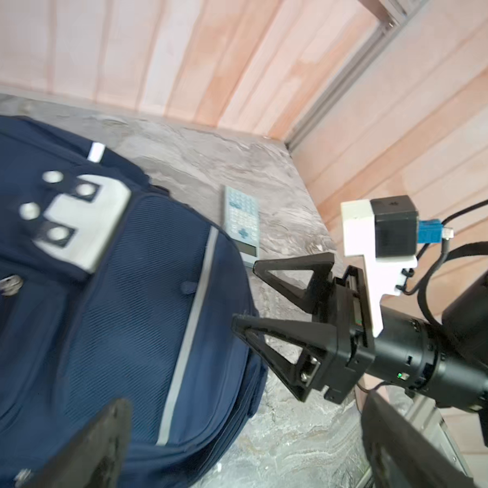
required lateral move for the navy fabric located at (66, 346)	Left.
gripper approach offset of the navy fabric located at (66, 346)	4 in.
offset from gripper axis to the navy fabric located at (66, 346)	6 in to the left, then 3 in down.
